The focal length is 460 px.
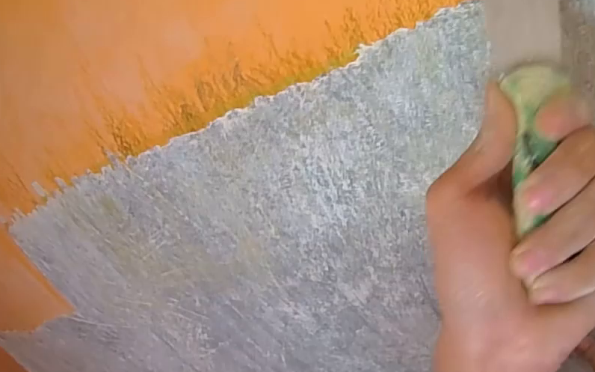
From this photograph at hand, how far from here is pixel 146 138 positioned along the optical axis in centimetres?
29.7

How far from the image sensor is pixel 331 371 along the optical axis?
0.44 m

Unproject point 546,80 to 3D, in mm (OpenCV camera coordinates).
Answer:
(108, -48, 177)

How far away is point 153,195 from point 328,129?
0.462 ft

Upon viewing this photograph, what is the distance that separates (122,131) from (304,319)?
217mm

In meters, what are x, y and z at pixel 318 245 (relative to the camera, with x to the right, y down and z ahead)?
(0.015, 0.043, 0.337)

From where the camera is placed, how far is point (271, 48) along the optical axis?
25.1cm

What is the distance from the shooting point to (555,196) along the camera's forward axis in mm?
158

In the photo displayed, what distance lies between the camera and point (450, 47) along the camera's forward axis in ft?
0.78

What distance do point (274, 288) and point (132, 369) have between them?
0.26 meters

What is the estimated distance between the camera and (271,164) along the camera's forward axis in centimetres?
29.8

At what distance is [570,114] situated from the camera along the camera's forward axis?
0.540ft

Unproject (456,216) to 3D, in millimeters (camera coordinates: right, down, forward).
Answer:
(63, 12, 175)

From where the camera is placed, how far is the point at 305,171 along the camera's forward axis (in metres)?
0.30

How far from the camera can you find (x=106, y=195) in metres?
0.33
